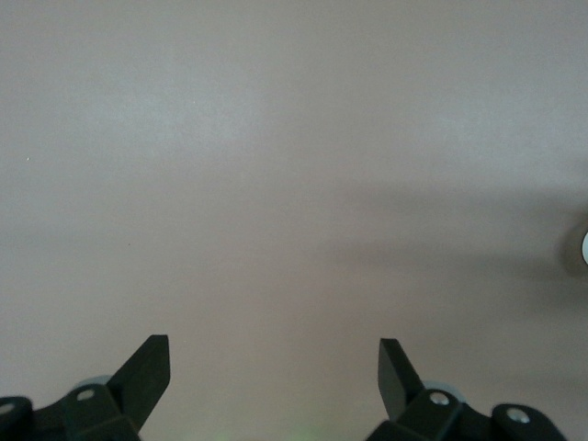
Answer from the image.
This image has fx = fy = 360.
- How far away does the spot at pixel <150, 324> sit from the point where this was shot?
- roughly 62.3 centimeters
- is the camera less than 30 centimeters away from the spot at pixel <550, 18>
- no
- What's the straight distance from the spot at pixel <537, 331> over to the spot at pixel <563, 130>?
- roughly 34.0 centimeters
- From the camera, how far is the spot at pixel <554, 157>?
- roughly 56.6 centimeters
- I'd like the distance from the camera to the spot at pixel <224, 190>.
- roughly 58.0 centimeters
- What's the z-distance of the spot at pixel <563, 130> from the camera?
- roughly 55.9 centimeters
